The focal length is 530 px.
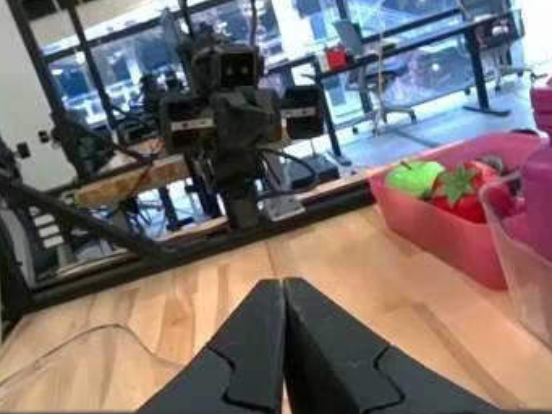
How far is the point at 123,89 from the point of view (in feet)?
15.710

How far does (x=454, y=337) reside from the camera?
0.421 meters

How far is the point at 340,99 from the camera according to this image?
512.3 centimetres

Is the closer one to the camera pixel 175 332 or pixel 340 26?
pixel 175 332

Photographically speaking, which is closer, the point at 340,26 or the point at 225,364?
the point at 225,364

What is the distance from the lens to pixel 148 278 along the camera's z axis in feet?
2.489

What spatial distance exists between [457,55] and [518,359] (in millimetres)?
5240

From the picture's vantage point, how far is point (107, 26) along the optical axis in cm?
474.0

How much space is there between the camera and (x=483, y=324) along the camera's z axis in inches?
16.83

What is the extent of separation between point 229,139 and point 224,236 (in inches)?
8.92

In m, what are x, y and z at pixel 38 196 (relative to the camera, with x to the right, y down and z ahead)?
(-0.334, -0.015, 0.716)

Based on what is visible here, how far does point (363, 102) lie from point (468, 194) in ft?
15.731

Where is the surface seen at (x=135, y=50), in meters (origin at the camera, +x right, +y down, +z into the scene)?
(-1.286, -1.420, 4.737)

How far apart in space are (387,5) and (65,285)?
15.716 feet

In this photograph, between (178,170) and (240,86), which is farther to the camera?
(178,170)

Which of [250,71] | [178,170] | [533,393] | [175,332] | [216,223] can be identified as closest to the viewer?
[533,393]

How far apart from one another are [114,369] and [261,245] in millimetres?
298

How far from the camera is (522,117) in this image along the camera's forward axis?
4305mm

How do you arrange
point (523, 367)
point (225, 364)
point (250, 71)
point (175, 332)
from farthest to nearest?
point (250, 71) → point (175, 332) → point (523, 367) → point (225, 364)

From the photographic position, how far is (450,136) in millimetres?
4403

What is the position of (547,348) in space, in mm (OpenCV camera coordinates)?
(191, 100, 379)

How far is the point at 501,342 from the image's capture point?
1.309ft

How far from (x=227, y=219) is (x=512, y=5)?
5.088m
